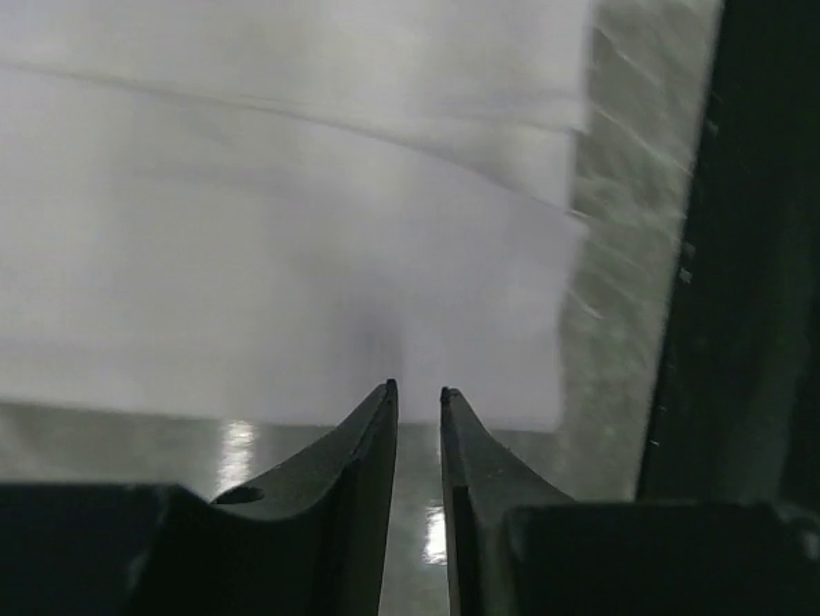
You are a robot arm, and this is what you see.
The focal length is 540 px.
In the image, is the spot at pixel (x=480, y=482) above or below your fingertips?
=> Below.
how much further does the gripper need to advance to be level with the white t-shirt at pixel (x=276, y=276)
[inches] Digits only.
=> 3
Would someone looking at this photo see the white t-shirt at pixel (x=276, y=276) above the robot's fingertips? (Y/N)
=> Y.
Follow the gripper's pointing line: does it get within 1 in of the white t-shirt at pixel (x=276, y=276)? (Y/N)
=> N.
